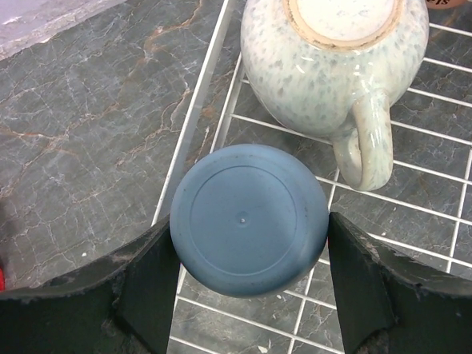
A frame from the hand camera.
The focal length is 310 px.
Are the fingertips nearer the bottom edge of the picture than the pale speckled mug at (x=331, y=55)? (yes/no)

yes

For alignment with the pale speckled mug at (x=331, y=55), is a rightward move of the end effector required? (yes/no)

yes

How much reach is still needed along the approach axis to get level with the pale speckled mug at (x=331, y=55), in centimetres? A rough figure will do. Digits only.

5

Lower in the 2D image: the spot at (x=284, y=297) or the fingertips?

the spot at (x=284, y=297)

